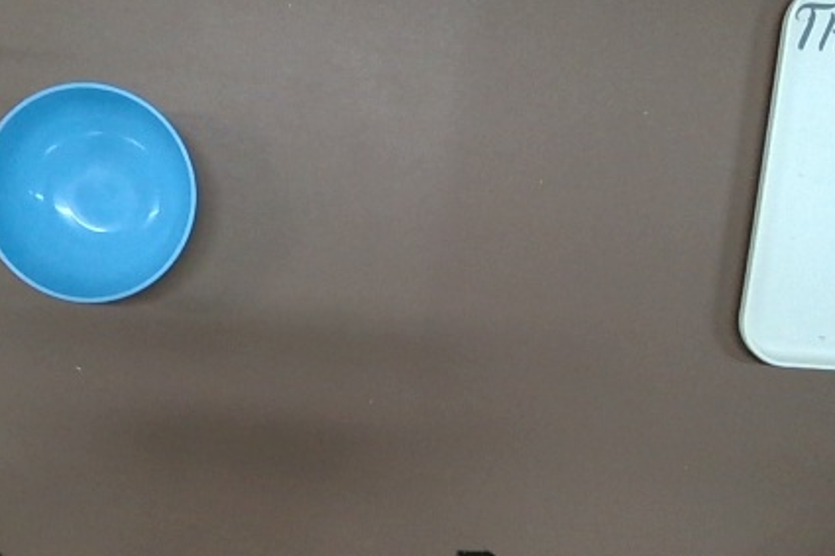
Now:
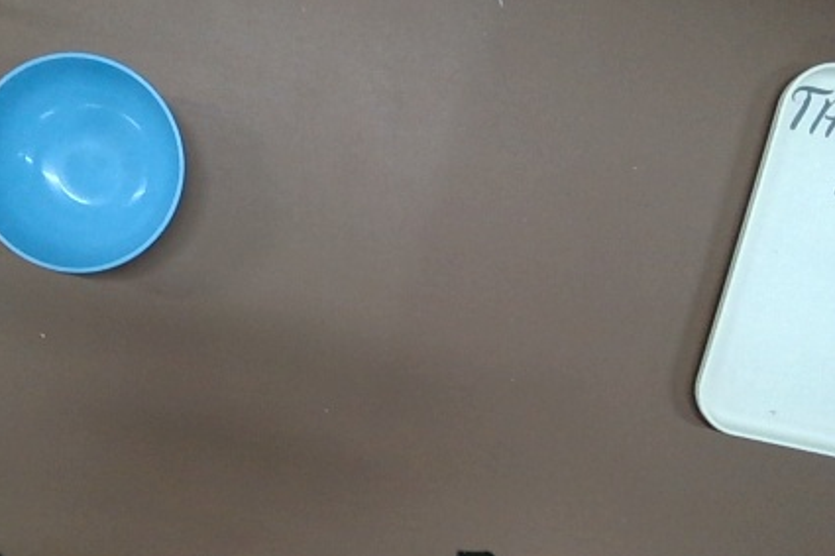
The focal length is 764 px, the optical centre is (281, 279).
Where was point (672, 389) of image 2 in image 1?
[716, 329]
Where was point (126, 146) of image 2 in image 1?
[134, 168]
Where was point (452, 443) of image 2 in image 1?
[502, 415]
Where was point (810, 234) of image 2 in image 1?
[834, 153]
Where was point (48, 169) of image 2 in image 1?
[60, 203]
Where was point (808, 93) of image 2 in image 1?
[812, 10]
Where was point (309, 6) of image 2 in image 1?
[294, 1]
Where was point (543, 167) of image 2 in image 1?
[552, 127]
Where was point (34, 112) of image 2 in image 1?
[38, 149]
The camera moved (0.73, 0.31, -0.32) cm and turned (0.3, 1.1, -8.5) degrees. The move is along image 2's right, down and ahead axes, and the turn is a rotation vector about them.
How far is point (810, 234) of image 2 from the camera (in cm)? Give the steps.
Match in image 1: (834, 153)
Lens distortion: small
With the camera's turn undone = (834, 153) rotated by (-0.3, -1.1, 8.5) degrees = (824, 240)
Shift in x = 824 − 810 = 14 px
Pixels from centre = 824 − 281 = 543 px
Depth = (focal length × move right − pixels from centre × move ahead) ÷ shift = (764 × 0.73 − 543 × (-0.32)) ÷ 14 = (557.72 − (-173.76)) ÷ 14 = 731.48 ÷ 14 = 52.2 cm
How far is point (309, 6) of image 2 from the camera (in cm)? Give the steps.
Match in image 1: (294, 1)
Lens distortion: small
With the camera's turn undone = (294, 1) rotated by (-0.3, -1.1, 8.5) degrees = (320, 10)
Shift in x = 320 − 309 = 11 px
Pixels from centre = 320 − 281 = 39 px
Depth = (focal length × move right − pixels from centre × move ahead) ÷ shift = (764 × 0.73 − 39 × (-0.32)) ÷ 11 = (557.72 − (-12.48)) ÷ 11 = 570.2 ÷ 11 = 51.8 cm
